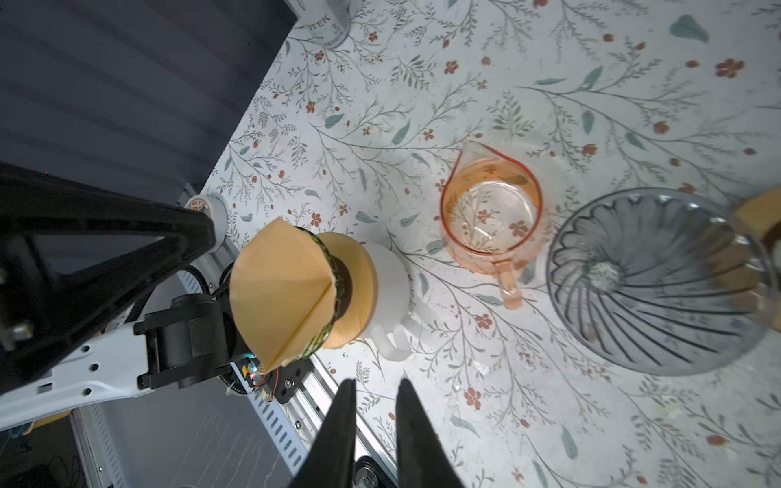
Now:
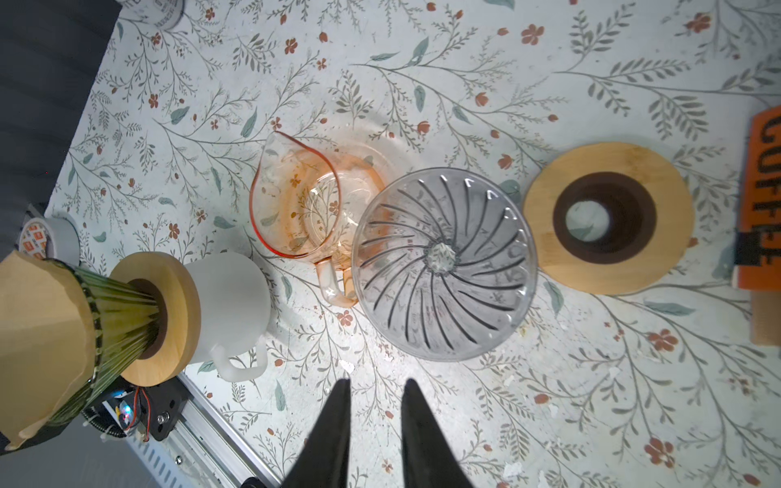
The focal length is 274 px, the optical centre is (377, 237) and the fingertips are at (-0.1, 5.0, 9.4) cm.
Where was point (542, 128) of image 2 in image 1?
[735, 160]
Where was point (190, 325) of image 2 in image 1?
[373, 302]
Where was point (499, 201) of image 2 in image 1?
[723, 230]
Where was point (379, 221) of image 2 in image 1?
[575, 232]
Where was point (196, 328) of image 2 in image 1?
[374, 306]
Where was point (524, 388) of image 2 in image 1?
[694, 425]
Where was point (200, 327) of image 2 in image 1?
[376, 306]
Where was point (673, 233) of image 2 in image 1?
out of view
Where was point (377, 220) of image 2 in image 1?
[574, 230]
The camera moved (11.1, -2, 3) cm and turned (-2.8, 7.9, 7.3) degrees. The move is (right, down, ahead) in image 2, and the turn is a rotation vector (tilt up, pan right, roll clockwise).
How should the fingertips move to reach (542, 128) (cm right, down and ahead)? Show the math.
In image 1: (735, 160)
Lens distortion: small
Without the rotation = (735, 160) rotated by (2.8, -7.9, -7.3) degrees = (642, 121)
Shift in x = 642 - 542 = 100 px
Pixels from centre = 642 - 377 = 265 px
Depth = (focal length · move right - pixels from centre · move ahead) / shift = (274 · 11.1 - 265 · 3) / 100 = (3041.4 - 795) / 100 = 2246.4 / 100 = 22.5 cm
Right of the camera ≈ 13.6 cm
Down from the camera ≈ -8.4 cm
From the fingertips = (right, down, depth) - fingertips = (13.6, -8.4, 22.5) - (-0.1, 5.0, 9.4) = (13.7, -13.4, 13.1) cm
Would closing now pinch that exact spot? no
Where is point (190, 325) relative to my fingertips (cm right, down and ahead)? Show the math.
In image 1: (373, 302)
Lens distortion: small
Without the rotation = (373, 302) rotated by (2.8, -7.9, -7.3) degrees = (343, 291)
Shift in x = 343 - 190 = 153 px
Pixels from centre = 343 - 377 = -34 px
Depth = (focal length · move right - pixels from centre · move ahead) / shift = (274 · 11.1 - (-34) · 3) / 153 = (3041.4 - (-102)) / 153 = 3143.4 / 153 = 20.5 cm
Right of the camera ≈ -14.0 cm
Down from the camera ≈ 6.1 cm
From the fingertips = (right, down, depth) - fingertips = (-14.0, 6.1, 20.5) - (-0.1, 5.0, 9.4) = (-13.9, 1.1, 11.1) cm
Would closing now pinch that exact spot? no
